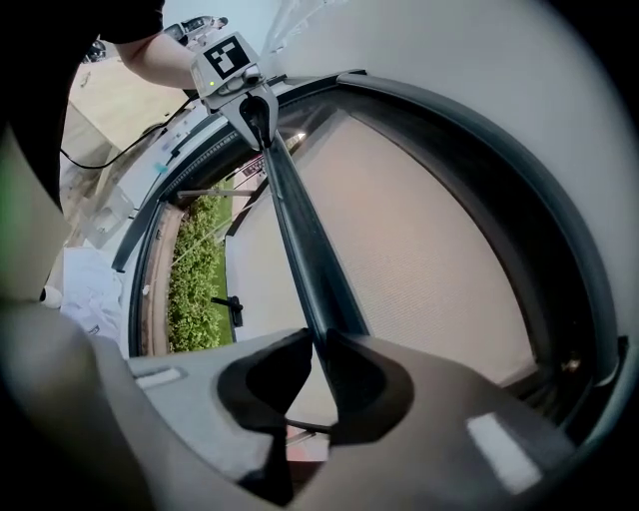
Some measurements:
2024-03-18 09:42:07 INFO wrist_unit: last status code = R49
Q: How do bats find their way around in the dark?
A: Many bats use echolocation, making high-pitched calls and listening for the echoes.
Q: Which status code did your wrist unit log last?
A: R49
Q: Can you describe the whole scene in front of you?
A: My gripper is holding one end of a long dark bar, and another gripper with a black-and-white marker holds the far end. Behind it is a dark-framed window or screen with a pale, plain area and a strip of green foliage visible. A person's arm, a cable and some white papers can be seen on the left.
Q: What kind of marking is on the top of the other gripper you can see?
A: A black-and-white square marker
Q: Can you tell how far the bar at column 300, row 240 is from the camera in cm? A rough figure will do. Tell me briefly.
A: Roughly 14 centimetres.
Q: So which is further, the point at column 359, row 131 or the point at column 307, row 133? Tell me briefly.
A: The point at column 307, row 133 lies farther out.
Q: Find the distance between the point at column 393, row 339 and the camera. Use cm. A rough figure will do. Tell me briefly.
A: I'd say 23 centimetres.
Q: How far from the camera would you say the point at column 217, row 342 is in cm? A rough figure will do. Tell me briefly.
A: 313 centimetres.
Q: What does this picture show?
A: It shows a fisheye view of two grippers holding a long dark bar in front of a dark frame, with a person's arm at the upper left.
